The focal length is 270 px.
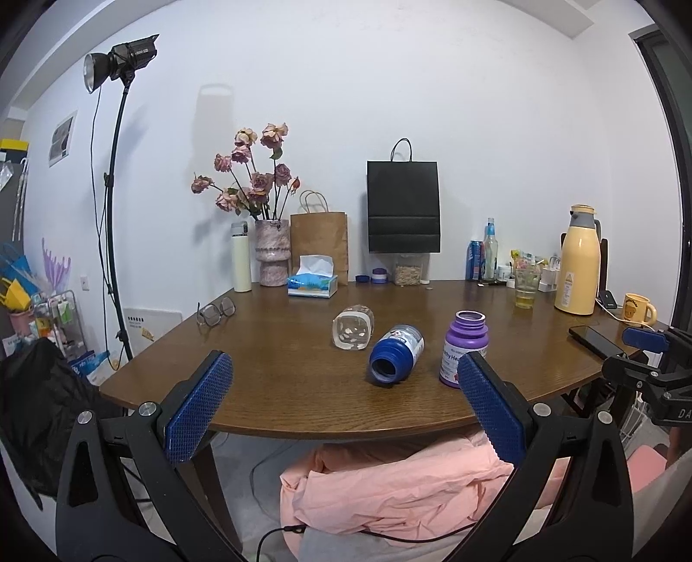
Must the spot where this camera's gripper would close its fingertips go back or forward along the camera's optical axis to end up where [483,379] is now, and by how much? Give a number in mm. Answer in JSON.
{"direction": "back", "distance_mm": 45}

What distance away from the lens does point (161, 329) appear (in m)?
1.06

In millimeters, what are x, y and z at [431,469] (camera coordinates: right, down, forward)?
(98, 215, 225)

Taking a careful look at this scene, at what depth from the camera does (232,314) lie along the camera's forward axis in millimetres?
620

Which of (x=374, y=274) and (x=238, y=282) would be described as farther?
(x=374, y=274)

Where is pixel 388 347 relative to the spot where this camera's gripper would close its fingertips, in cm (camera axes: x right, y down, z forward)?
(5.9, 6.1, 20.8)

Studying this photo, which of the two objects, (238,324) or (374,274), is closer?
(238,324)

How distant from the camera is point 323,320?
1.960 feet

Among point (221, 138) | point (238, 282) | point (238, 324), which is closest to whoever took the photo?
point (238, 324)

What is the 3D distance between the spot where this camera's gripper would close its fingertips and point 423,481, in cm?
22.7

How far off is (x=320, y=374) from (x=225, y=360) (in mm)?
291

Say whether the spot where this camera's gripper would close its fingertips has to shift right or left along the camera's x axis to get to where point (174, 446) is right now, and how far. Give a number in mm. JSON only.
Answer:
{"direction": "left", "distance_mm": 50}

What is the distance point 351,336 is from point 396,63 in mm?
1106

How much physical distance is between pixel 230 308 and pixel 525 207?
1233mm

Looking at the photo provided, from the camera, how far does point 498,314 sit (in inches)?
23.50

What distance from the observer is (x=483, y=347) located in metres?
0.30

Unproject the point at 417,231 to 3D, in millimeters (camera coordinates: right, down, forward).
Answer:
(249, -147, 872)

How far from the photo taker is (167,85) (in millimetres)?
837

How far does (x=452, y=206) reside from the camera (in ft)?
3.22

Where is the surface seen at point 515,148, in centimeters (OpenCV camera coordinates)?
(78.2, -57.6, 92.5)

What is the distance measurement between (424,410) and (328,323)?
0.33m

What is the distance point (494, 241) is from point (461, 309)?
0.49 meters

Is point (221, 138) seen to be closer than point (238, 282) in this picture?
No

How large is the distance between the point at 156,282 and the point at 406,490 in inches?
49.19

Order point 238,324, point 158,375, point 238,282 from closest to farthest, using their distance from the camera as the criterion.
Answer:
point 158,375, point 238,324, point 238,282

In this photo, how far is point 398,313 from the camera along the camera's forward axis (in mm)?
643

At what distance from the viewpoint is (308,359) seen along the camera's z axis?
416 millimetres
